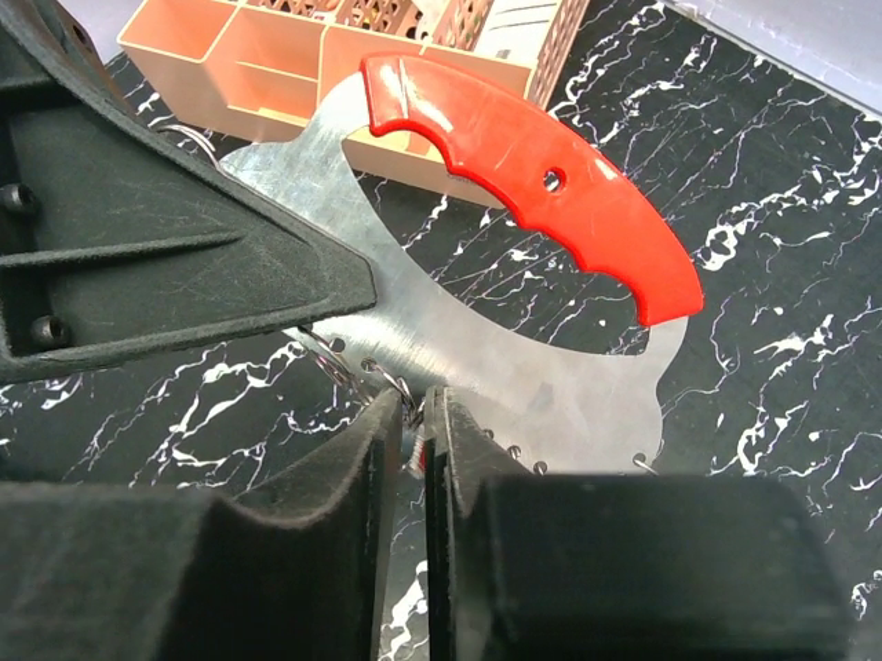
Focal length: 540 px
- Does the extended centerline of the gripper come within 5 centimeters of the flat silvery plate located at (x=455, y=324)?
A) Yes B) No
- A) Yes
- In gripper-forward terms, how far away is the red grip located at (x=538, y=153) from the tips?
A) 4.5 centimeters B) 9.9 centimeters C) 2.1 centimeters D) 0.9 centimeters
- A) 4.5 centimeters
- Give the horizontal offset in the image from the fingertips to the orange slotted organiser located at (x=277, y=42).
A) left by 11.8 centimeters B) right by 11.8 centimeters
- A) left by 11.8 centimeters
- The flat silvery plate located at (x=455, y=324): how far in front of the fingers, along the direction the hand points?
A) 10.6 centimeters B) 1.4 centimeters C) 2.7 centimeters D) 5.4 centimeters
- B) 1.4 centimeters
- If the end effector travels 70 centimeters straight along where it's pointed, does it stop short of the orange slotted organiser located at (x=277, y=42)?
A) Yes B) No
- B) No
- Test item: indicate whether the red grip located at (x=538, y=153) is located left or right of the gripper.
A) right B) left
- A) right
